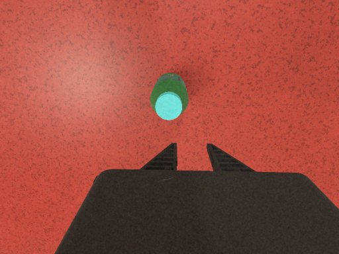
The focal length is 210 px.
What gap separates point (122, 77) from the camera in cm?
32.6

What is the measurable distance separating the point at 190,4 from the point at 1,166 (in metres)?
0.44

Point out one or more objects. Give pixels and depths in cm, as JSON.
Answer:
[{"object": "bottle", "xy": [169, 98], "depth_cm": 22.7}]

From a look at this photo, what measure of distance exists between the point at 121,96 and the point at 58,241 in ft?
1.24

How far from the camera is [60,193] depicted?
415mm

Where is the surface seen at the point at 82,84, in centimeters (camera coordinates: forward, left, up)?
(33.1, 14.0, 6.8)

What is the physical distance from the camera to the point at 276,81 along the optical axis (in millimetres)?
323

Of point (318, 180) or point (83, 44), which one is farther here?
point (318, 180)

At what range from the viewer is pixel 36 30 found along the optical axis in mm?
303

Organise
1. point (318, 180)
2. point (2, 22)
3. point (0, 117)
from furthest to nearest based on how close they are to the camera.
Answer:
point (318, 180) > point (0, 117) > point (2, 22)

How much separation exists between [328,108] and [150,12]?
319mm

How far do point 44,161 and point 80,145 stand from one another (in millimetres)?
81

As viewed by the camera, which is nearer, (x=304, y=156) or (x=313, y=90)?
(x=313, y=90)

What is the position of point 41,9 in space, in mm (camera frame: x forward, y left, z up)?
(292, 181, 167)

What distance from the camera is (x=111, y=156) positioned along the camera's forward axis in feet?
1.25

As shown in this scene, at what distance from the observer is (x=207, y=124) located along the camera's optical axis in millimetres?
352

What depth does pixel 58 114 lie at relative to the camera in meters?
0.35

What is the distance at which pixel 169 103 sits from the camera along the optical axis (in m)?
0.23
